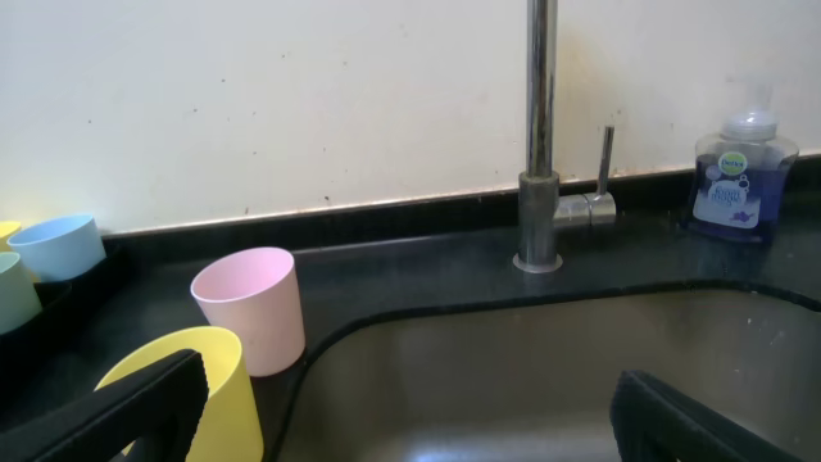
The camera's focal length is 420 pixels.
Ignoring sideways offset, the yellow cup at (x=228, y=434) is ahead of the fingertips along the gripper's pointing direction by 3 inches.
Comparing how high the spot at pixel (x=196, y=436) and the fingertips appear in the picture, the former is lower.
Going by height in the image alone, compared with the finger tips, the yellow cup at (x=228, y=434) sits lower.
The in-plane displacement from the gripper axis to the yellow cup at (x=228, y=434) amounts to 4 inches left and 5 inches down.
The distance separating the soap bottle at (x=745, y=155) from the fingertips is 17 inches.
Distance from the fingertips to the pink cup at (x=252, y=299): 9 inches.
